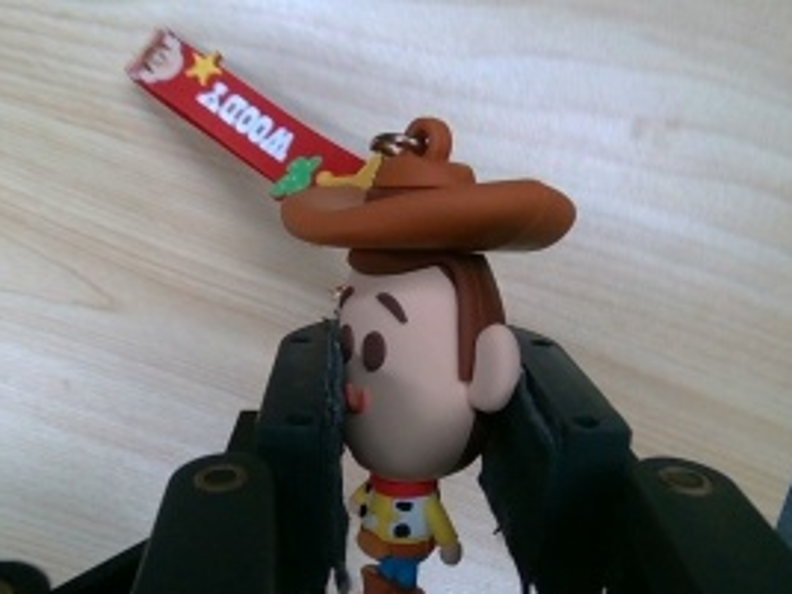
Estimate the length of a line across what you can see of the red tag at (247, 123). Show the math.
Actual size ≈ 1.8 cm
Edge pixels: (229, 148), (266, 98)
Size in the image = sqrt((266 - 229)^2 + (148 - 98)^2) = 62 px
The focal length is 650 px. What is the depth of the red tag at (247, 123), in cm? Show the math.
Depth = focal length * actual size / size in the image = 650 * 1.8 / 62 = 18.9 cm
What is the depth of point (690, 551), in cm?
6.1
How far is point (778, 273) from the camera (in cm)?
20.9
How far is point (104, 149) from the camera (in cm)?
19.7
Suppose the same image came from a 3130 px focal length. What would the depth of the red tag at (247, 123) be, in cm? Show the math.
Depth = focal length * actual size / size in the image = 3130 * 1.8 / 62 = 90.9 cm
